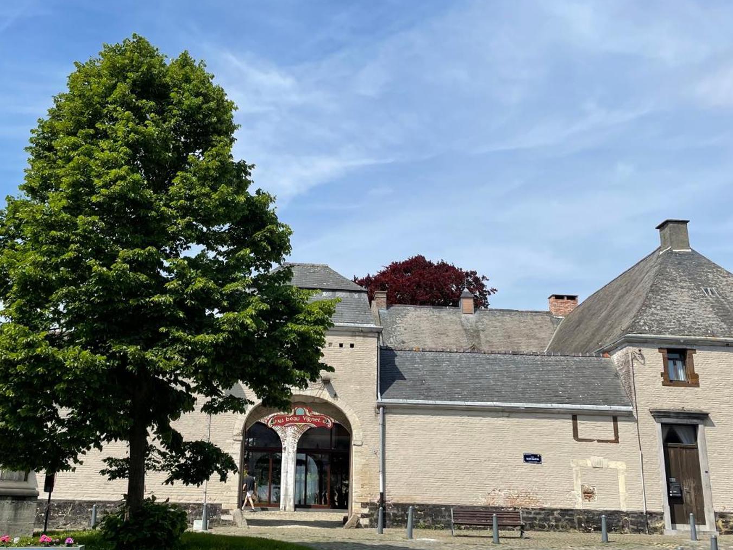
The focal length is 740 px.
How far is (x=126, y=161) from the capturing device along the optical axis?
42.6 feet

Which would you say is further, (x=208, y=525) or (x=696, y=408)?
(x=696, y=408)

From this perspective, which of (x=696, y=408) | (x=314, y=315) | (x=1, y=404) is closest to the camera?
(x=1, y=404)

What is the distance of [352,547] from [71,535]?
644 centimetres

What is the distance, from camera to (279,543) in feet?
50.5

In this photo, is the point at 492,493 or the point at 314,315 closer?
the point at 314,315

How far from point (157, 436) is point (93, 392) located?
9.33ft

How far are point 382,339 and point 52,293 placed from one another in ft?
71.8

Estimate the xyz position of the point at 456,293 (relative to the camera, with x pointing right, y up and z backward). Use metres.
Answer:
(5.78, -1.19, -48.45)

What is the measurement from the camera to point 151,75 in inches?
563

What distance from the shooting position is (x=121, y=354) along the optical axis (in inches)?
488

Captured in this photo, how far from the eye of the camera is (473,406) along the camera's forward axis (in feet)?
85.1

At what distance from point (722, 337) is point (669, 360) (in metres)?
2.07

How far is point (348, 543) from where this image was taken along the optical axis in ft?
60.0

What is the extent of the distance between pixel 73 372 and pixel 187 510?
14246 mm

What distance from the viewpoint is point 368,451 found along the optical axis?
2554cm

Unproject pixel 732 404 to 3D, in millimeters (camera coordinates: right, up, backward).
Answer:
(12913, -4600, -27021)

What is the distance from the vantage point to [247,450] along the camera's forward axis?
27624mm

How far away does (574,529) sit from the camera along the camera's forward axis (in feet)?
82.5

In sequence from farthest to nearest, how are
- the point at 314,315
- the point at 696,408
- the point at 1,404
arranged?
the point at 696,408 → the point at 314,315 → the point at 1,404

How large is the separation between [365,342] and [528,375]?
6355 mm

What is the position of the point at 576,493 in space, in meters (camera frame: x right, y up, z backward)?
(7.09, -7.42, -25.52)
